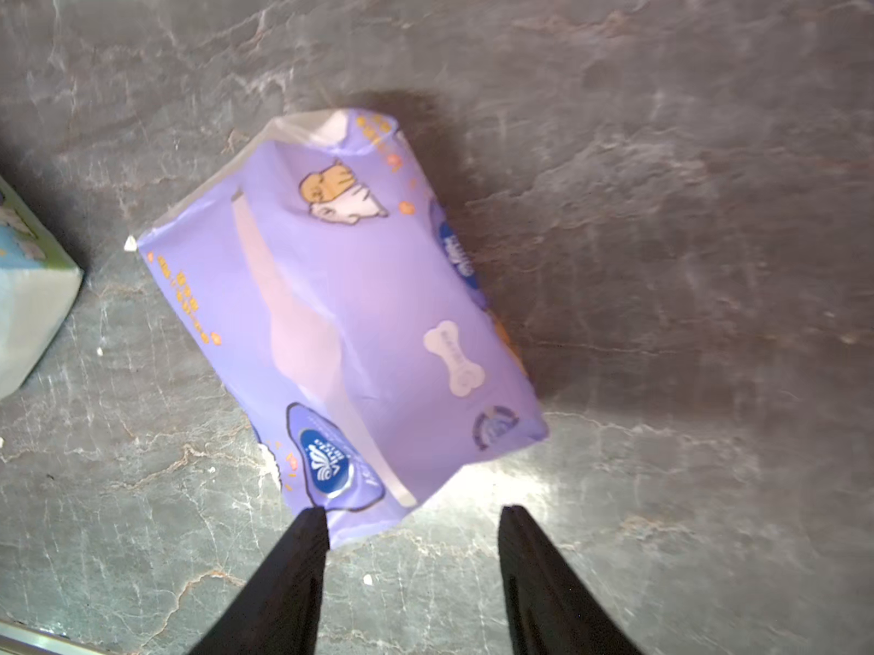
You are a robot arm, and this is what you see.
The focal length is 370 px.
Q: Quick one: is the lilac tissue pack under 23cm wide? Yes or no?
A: yes
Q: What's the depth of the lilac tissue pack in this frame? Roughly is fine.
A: 12cm or so.
